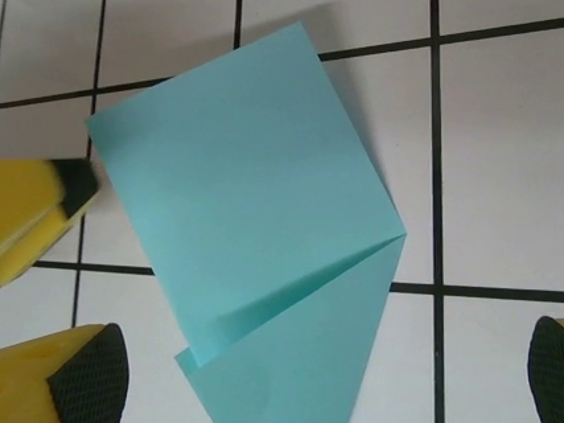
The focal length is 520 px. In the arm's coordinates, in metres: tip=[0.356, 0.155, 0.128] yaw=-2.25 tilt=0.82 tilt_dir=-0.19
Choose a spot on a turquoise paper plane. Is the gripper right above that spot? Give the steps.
Turquoise paper plane: at (254, 197)
Going straight down, the gripper lands at: (467, 312)
Error right in the picture ≈ -0.078 m
Error up in the picture ≈ 0.047 m
Picture right, in the arm's axes = (cos(yaw), sin(yaw)) = (cos(-2.25), sin(-2.25)) = (-0.628, -0.778)
Picture up, in the arm's axes = (-sin(yaw), cos(yaw)) = (0.778, -0.628)
Move = error right × picture right + error up × picture up = -0.078 × (-0.628, -0.778) + 0.047 × (0.778, -0.628) = (0.086, 0.031) m
Goal = tip + move = (0.356, 0.155) + (0.086, 0.031) = (0.442, 0.186) m
Length of the move = √(0.086² + 0.031²) = 0.091 m
Lined up (within 0.02 m)? 0.091 ≥ 0.02, so no
